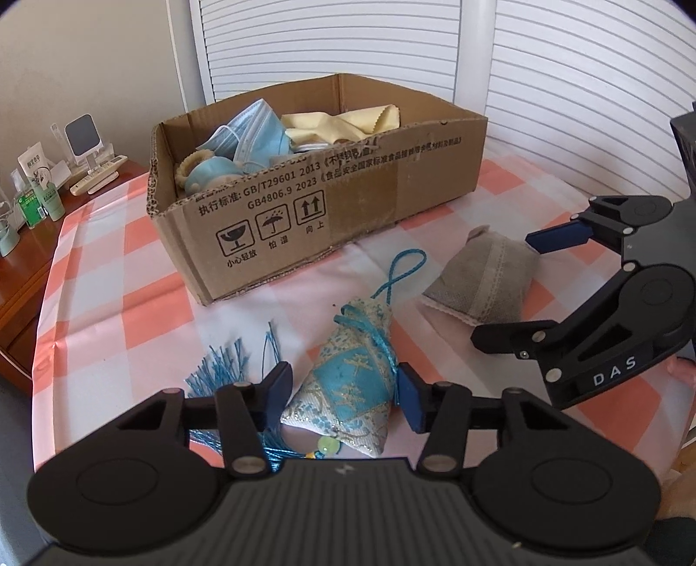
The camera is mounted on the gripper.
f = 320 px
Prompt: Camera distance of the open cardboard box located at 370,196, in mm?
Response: 209 mm

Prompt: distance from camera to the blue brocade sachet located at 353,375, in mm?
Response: 133 mm

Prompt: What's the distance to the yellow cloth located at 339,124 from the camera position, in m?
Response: 0.288 m

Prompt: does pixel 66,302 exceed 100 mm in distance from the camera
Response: yes

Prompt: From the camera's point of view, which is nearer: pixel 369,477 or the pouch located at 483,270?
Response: pixel 369,477

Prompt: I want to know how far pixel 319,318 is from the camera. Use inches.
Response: 7.6 in

